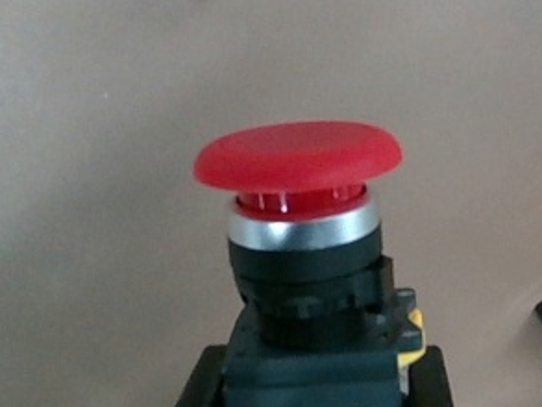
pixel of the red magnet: not visible
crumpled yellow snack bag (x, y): crumpled yellow snack bag not visible
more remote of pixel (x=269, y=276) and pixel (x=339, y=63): pixel (x=339, y=63)
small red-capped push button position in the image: (x=298, y=232)
